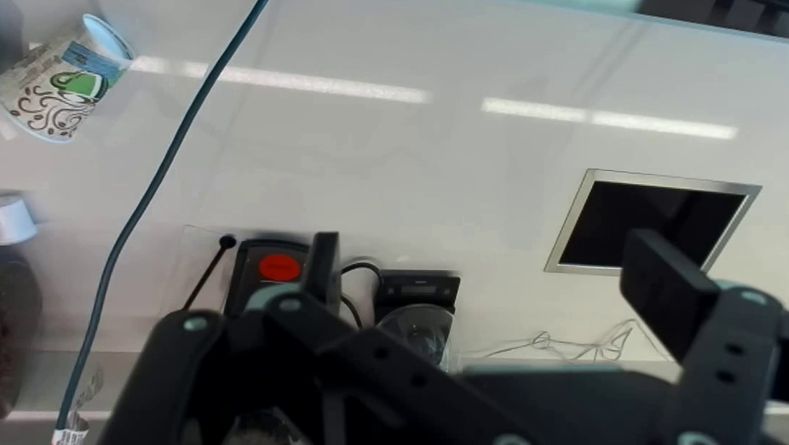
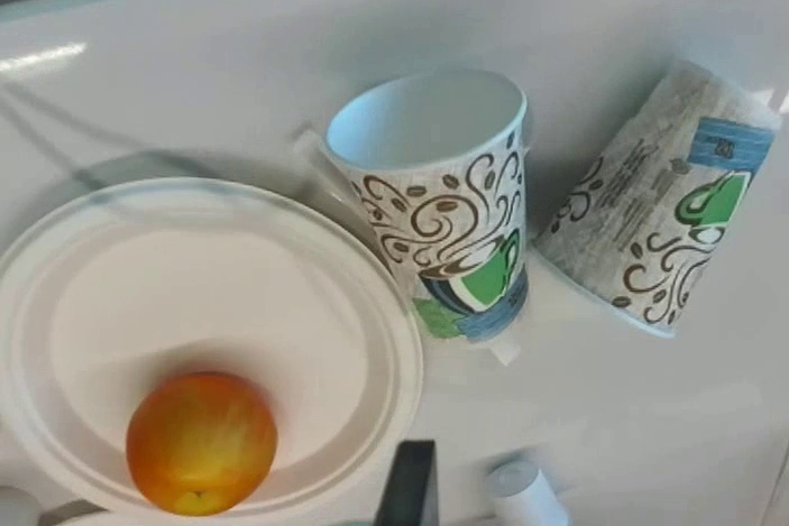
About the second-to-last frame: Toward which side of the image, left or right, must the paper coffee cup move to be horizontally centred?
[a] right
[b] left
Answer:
[a] right
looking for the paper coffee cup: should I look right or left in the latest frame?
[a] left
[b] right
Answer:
[b] right
